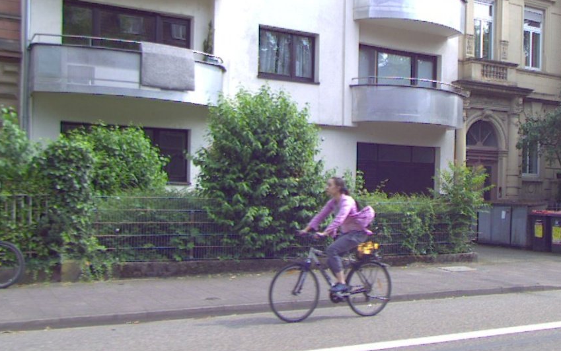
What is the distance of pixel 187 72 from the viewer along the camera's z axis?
15858 mm

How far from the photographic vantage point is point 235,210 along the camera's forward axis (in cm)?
1163

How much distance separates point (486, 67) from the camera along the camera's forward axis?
21.7 metres

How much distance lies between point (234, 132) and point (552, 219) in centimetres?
954

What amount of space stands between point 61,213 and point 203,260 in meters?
2.45

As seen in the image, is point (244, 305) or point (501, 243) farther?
point (501, 243)

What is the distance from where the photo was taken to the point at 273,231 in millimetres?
11832

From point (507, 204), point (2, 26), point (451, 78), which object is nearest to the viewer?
point (2, 26)

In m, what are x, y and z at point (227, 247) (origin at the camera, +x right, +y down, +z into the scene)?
(-0.97, 1.29, 12.18)

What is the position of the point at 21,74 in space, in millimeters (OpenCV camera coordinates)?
(-5891, -2206, 15314)

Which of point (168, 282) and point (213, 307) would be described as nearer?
point (213, 307)

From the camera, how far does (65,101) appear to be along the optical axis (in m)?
15.8

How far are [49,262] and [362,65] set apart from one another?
1254cm

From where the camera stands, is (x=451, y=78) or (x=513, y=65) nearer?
(x=451, y=78)

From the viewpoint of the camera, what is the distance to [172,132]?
20680 millimetres

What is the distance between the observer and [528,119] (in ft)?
66.5

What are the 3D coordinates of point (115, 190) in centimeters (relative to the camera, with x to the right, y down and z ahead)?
(-305, 27, 1230)

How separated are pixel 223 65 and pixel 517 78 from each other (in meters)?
11.4

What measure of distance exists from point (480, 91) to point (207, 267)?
1400 centimetres

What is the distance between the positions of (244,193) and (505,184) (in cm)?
1358

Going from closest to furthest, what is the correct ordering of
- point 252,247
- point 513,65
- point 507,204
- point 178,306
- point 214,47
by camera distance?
point 178,306, point 252,247, point 214,47, point 507,204, point 513,65

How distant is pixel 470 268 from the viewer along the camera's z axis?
12.3 meters

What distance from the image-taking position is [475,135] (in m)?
22.2
